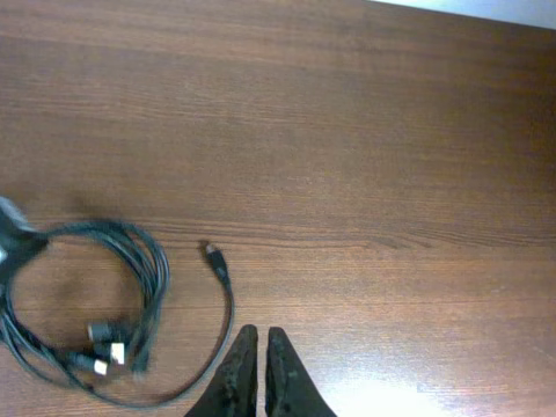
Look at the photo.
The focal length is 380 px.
(1) In the actual world, pixel [36, 165] is how far from the table located at [385, 138]? No need to be exact. Don't use digits.
Solution: Four hundred sixty-six millimetres
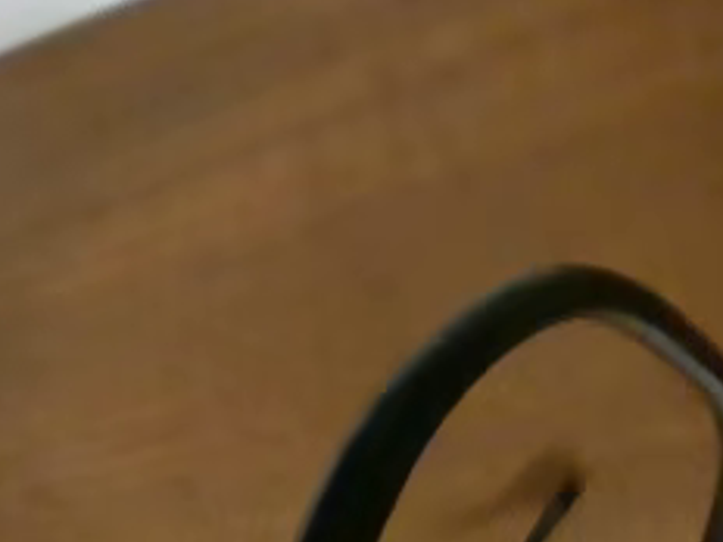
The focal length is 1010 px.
(2) In the actual world, pixel [57, 260] is how far from pixel [119, 366]? No need to be exact. Don't use digits.
Solution: Seventy millimetres
